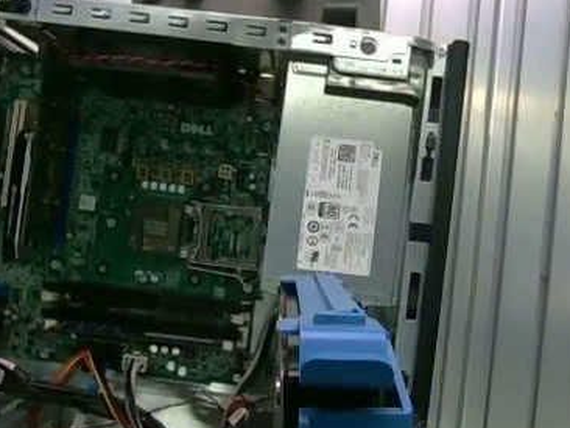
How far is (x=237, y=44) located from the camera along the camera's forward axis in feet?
1.146

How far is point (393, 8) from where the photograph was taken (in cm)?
52.4

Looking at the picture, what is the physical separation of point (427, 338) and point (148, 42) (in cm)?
23.2

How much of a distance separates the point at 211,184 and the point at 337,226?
171mm

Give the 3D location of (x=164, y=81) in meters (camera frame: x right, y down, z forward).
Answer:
(-0.075, -0.083, 0.384)

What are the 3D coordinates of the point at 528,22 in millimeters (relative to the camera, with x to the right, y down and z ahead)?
(209, -164, 523)

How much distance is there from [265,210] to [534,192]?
23.0 centimetres

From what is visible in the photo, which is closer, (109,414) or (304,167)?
(304,167)

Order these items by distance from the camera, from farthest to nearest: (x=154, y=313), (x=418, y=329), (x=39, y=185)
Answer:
1. (x=154, y=313)
2. (x=39, y=185)
3. (x=418, y=329)

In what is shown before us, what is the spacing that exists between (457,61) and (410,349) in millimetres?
165

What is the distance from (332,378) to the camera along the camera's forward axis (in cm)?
11.4

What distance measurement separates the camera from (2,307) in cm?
49.8

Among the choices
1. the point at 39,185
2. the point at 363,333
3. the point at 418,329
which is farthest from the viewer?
the point at 39,185

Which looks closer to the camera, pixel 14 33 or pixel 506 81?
pixel 14 33

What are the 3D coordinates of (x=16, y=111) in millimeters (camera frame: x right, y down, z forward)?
(-214, -82, 491)

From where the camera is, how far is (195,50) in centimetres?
36.0

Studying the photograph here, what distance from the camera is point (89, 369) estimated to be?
465mm

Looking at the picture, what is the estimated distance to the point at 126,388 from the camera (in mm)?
454

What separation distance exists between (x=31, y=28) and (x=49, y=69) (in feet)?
0.193

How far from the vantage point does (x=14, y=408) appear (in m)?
0.440

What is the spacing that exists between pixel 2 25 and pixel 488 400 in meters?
0.469

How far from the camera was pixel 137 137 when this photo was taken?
503mm

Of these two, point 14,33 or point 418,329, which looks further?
point 14,33
